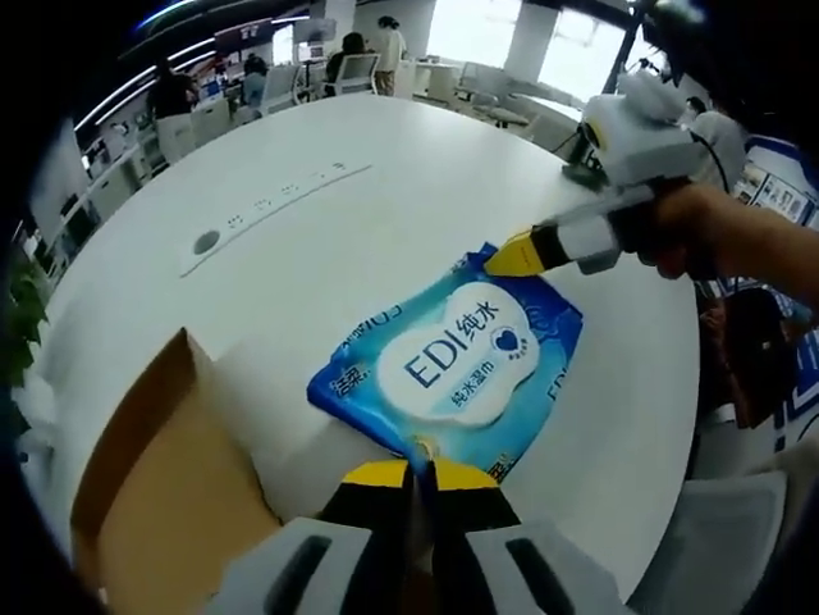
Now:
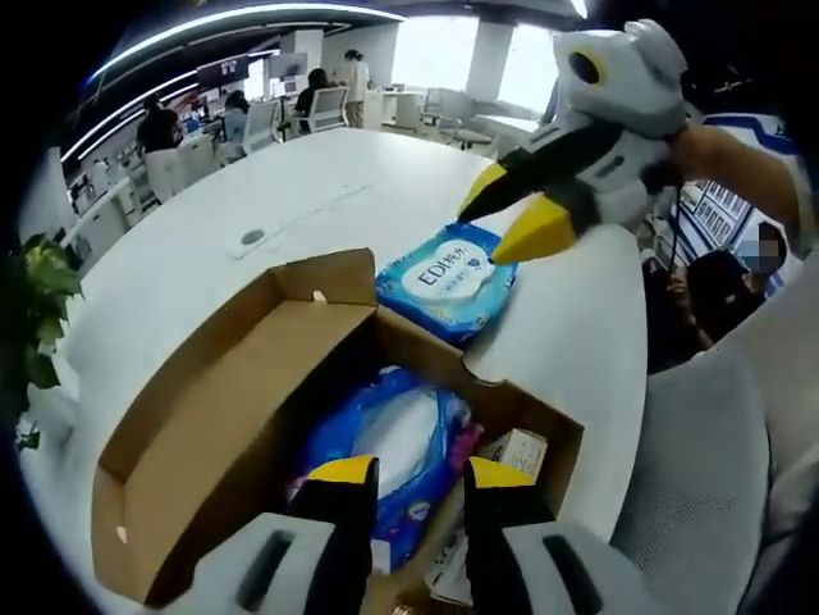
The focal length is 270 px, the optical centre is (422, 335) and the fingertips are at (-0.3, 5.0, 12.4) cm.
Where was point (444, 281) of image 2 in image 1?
[452, 380]
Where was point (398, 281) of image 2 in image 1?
[371, 364]
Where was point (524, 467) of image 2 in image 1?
out of view
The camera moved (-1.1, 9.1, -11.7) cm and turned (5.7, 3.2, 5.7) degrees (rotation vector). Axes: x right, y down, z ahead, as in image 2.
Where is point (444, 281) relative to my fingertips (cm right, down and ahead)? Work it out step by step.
Same point in image 1: (452, 380)
Lens distortion: small
Without the rotation = (452, 380) rotated by (-5.7, -3.2, -5.7) degrees = (443, 405)
Disparity in y = 405 - 281 = 124 px
Pixels from centre = 405 - 335 = 70 px
Depth = (focal length · move down - pixels from centre · move ahead) / disparity = (270 · 9.1 - 70 · (-11.7)) / 124 = (2457 - (-819)) / 124 = 3276 / 124 = 26.4 cm
Right of the camera = (x - centre x) · depth / focal length = (444 - 422) · 26.4 / 270 = 2.2 cm
Down from the camera = (y - centre y) · depth / focal length = (281 - 335) · 26.4 / 270 = -5.3 cm
Offset = (right, down, depth) - fingertips = (2.2, -5.3, 26.4) - (-0.3, 5.0, 12.4) = (2.5, -10.3, 14.0) cm
Between the fingers? no
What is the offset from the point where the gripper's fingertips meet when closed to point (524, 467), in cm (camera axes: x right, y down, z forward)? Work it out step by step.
Same point in image 1: out of view, so can't triangulate
Depth by eye ≈ 14.3 cm
Right of the camera ≈ 6.2 cm
Down from the camera ≈ 8.1 cm
Offset = (right, down, depth) - fingertips = (6.2, 8.1, 14.3) - (-0.3, 5.0, 12.4) = (6.5, 3.1, 1.9) cm
Between the fingers? no
